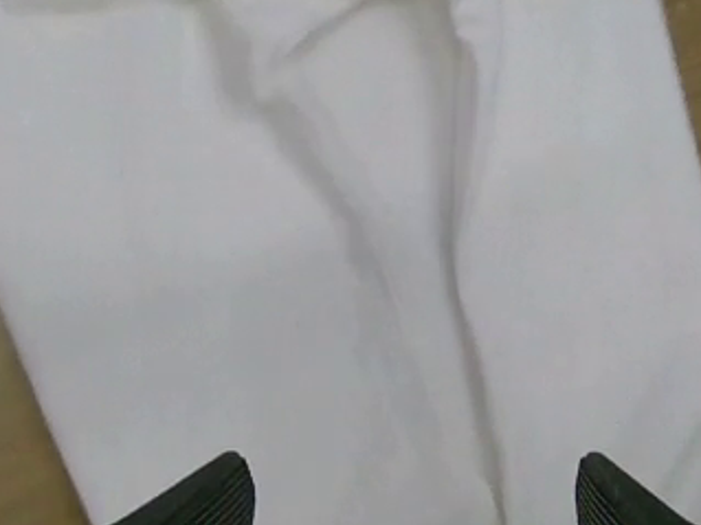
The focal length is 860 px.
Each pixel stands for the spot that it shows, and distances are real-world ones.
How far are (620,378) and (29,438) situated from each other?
0.695 feet

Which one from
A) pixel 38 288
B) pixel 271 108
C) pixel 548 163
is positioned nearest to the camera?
pixel 38 288

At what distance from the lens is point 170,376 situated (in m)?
0.29

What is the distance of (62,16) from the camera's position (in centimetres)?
28.7

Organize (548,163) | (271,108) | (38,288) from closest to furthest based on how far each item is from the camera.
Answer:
(38,288) → (271,108) → (548,163)

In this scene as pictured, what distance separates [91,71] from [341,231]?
0.305ft

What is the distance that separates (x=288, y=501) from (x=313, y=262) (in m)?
0.08

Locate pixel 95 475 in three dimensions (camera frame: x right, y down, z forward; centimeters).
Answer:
(-8.1, 6.8, 27.8)

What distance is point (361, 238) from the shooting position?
1.000ft

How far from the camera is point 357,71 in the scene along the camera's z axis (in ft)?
1.01

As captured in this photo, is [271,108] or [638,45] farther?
[638,45]

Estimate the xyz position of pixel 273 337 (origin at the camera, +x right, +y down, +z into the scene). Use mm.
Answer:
(-25, 26, 295)

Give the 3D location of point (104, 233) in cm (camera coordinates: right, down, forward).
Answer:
(-7.7, -0.8, 28.5)

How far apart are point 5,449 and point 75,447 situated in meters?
0.02

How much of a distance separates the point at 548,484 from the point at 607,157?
0.13 meters

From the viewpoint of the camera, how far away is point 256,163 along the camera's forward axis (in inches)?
11.73

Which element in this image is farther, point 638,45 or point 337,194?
point 638,45

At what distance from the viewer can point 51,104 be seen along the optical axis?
11.19 inches

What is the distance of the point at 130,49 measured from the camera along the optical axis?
0.29 meters

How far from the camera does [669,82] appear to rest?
0.34 metres

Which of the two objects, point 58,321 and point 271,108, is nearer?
point 58,321

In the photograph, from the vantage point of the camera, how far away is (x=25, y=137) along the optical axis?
0.28m

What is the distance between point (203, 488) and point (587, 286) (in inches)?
9.07
